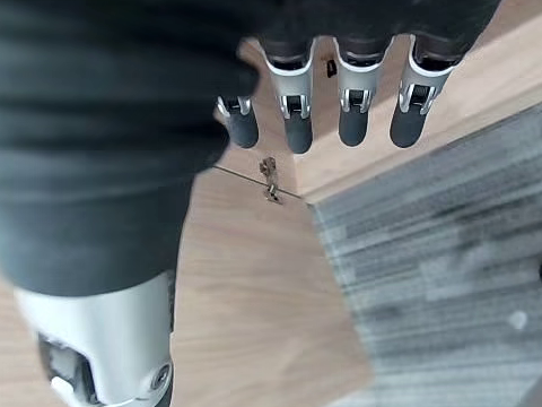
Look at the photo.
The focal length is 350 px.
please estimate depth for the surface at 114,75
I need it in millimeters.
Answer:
It's roughly 45 millimeters from the lens.
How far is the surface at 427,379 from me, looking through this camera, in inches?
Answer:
Somewhere near 23.4 inches.
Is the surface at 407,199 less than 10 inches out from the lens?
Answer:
no
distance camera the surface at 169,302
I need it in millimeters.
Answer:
That's 70 millimeters.
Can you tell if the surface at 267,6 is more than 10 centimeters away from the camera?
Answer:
no
